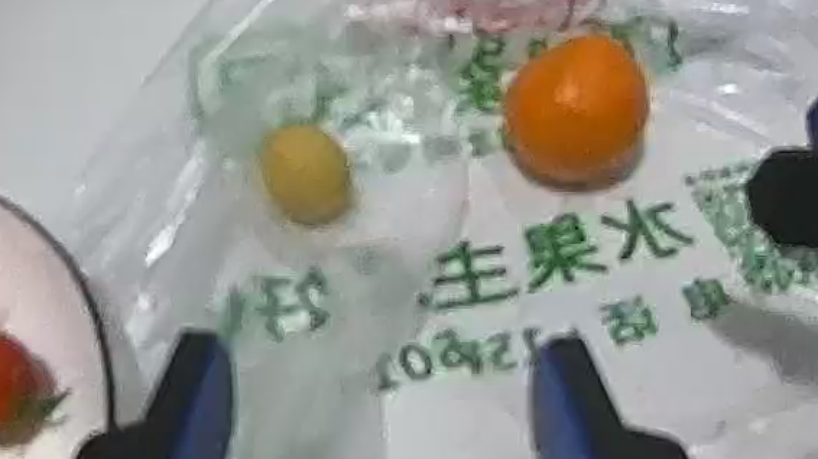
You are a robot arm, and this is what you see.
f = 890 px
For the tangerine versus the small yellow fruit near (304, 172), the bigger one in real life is the tangerine.
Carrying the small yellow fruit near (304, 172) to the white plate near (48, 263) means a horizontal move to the left in the frame.
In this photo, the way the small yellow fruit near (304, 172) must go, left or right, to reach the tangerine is right.
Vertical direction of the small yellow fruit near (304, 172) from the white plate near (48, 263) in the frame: up
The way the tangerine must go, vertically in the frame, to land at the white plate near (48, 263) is down.
